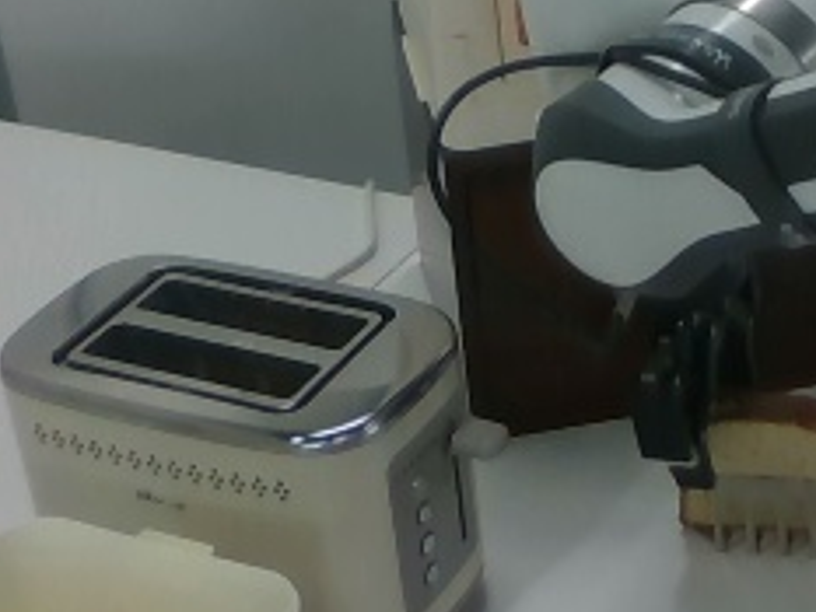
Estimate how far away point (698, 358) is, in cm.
112.7
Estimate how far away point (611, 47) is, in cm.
98.3
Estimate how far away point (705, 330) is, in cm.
112.6
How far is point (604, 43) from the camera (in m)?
0.983
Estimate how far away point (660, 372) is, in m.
1.099
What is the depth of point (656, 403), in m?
1.101
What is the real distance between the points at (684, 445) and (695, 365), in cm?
4.4
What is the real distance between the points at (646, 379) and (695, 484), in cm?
9.2
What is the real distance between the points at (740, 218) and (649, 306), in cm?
24.1
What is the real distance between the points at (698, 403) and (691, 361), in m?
0.026
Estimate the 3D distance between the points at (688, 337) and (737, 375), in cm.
12.4
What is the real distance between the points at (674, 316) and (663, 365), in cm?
2.6
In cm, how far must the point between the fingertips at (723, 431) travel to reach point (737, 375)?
4.1
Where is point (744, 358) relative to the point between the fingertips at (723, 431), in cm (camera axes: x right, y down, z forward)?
1.3, -4.1, 1.2
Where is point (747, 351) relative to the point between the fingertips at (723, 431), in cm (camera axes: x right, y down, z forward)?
1.5, -4.5, 0.7
